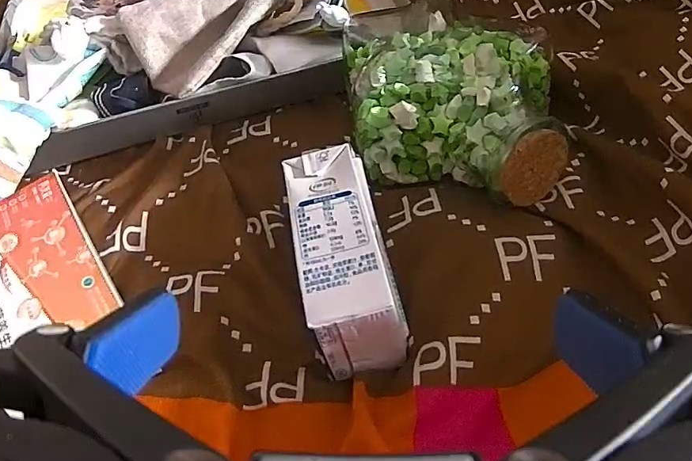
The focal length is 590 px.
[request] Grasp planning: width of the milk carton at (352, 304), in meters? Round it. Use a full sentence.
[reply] Edge to edge, the milk carton at (352, 304) spans 0.04 meters.
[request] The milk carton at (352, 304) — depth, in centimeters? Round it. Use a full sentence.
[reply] In camera coordinates, the milk carton at (352, 304) has a depth of 24 centimeters.
